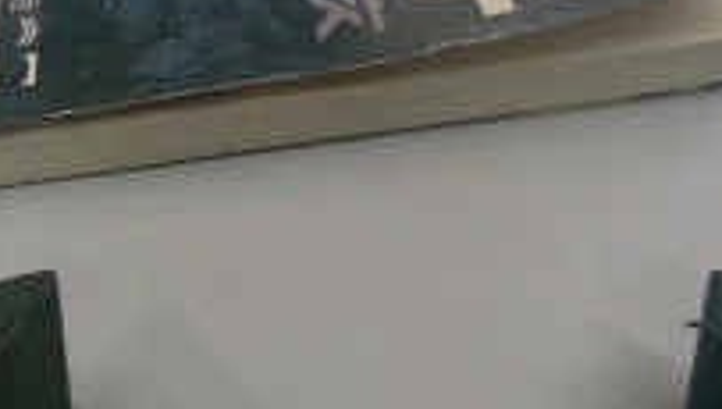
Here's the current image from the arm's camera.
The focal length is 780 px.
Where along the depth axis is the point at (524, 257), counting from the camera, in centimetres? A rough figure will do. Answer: The estimated depth of the point at (524, 257) from the camera is 12 centimeters.
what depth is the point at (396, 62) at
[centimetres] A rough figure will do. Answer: From the lens, the point at (396, 62) is about 12 centimeters away.
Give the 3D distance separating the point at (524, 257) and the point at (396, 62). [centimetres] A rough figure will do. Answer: A straight line from the point at (524, 257) to the point at (396, 62) would be 4 centimeters long.
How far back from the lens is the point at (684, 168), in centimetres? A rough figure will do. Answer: The point at (684, 168) sits 13 centimeters from the camera.
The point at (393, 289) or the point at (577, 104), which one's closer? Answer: Measured from the camera, the closer of the point at (577, 104) and the point at (393, 289) is the point at (393, 289).
